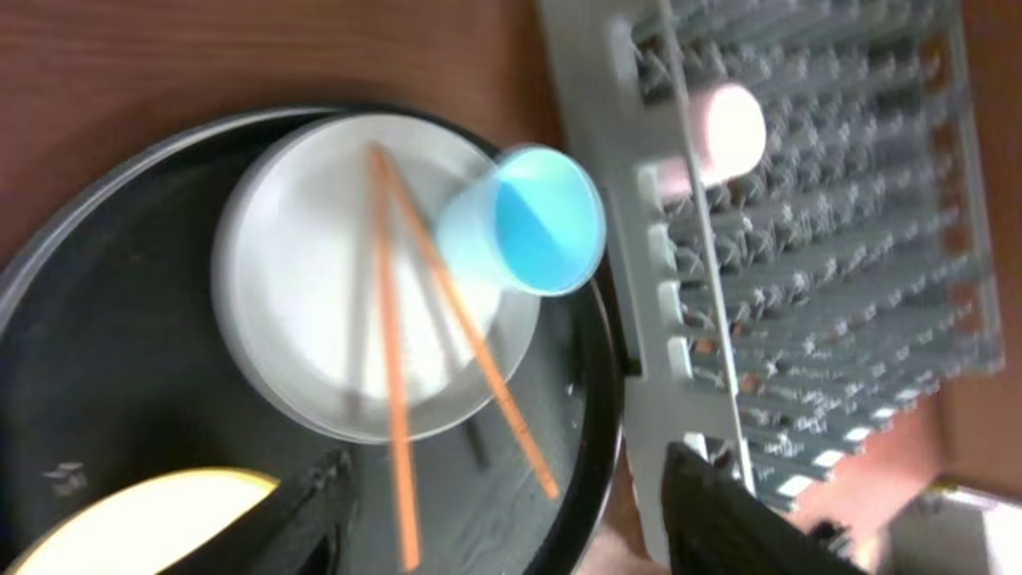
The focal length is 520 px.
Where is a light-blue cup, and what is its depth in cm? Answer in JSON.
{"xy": [522, 224], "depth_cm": 31.6}
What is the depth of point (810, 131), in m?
0.537
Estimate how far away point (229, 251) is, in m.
0.251
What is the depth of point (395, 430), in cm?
28.9
